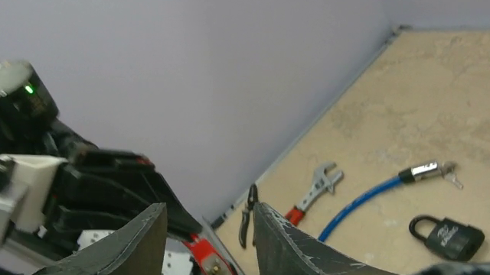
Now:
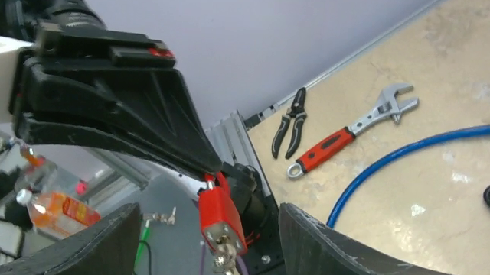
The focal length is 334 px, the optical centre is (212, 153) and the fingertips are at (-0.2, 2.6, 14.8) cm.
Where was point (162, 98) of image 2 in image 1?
[152, 189]
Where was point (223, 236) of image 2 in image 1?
[216, 268]
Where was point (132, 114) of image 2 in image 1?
[136, 196]
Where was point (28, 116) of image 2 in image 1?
[63, 207]
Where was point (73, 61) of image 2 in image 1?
[92, 167]
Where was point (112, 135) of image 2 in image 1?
[120, 217]
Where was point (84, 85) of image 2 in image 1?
[103, 179]
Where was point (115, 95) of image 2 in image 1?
[123, 186]
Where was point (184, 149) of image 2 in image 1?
[174, 217]
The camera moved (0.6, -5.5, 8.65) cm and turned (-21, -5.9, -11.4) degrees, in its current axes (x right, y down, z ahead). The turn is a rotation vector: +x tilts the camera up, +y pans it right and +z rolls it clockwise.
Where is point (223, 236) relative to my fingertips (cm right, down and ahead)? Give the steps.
Same point in image 1: (216, 268)
Lens distortion: small
Without the rotation = (216, 268) rotated by (21, 5.9, 11.4) degrees = (240, 144)
Parallax in y = 144 - 236 = -92 px
Pixels from centre = 144 - 153 = -9 px
Depth = (focal length * move down - pixels from centre * move ahead) / parallax = (334 * (-5.5) - (-9) * 8.65) / (-92) = (-1837 - (-77.85)) / (-92) = -1759.15 / (-92) = 19.1 cm
Right of the camera = (x - centre x) * depth / focal length = (223 - 212) * 19.1 / 334 = 0.6 cm
Down from the camera = (y - centre y) * depth / focal length = (236 - 153) * 19.1 / 334 = 4.7 cm
Offset = (right, down, depth) - fingertips = (0.6, 4.7, 19.1) - (-0.2, 2.6, 14.8) = (0.8, 2.1, 4.3) cm
Is that point where the fingertips would close? no
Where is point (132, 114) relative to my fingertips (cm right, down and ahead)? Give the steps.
Same point in image 1: (136, 196)
Lens distortion: small
Without the rotation = (136, 196) rotated by (21, 5.9, 11.4) degrees = (175, 60)
Parallax in y = 60 - 114 = -54 px
Pixels from centre = 60 - 153 = -93 px
Depth = (focal length * move down - pixels from centre * move ahead) / parallax = (334 * (-5.5) - (-93) * 8.65) / (-54) = (-1837 - (-804.45)) / (-54) = -1032.55 / (-54) = 19.1 cm
Right of the camera = (x - centre x) * depth / focal length = (132 - 212) * 19.1 / 334 = -4.6 cm
Down from the camera = (y - centre y) * depth / focal length = (114 - 153) * 19.1 / 334 = -2.2 cm
Offset = (right, down, depth) - fingertips = (-4.6, -2.2, 19.1) - (-0.2, 2.6, 14.8) = (-4.4, -4.8, 4.3) cm
Is that point where the fingertips would close? no
